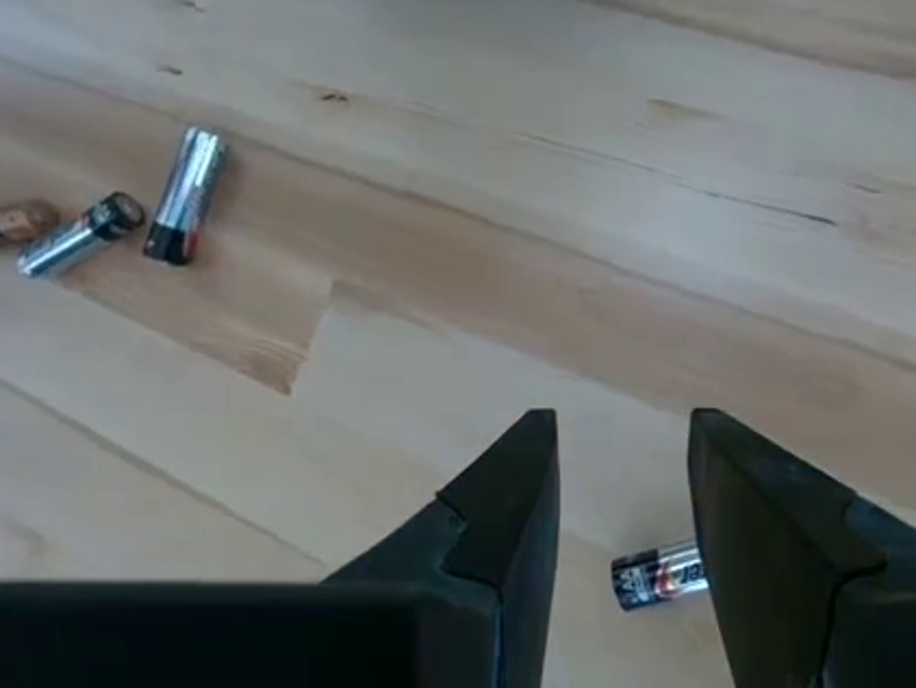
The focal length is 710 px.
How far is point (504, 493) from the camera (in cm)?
7.8
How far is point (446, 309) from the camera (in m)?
0.228
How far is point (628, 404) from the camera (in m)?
0.208
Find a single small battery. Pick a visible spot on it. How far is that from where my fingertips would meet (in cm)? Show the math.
Where the fingertips would meet: at (619, 445), depth ≈ 10.9 cm
Single small battery: at (656, 574), depth ≈ 19.0 cm
Forward = object depth − fingertip depth = 19.0 − 10.9 = 8.1 cm
Right of the fingertips ≈ 1.8 cm
Down from the fingertips ≈ 4.8 cm
Distance = √(forward² + right² + down²) = √(8.1² + 1.8² + 4.8²) = 9.6 cm
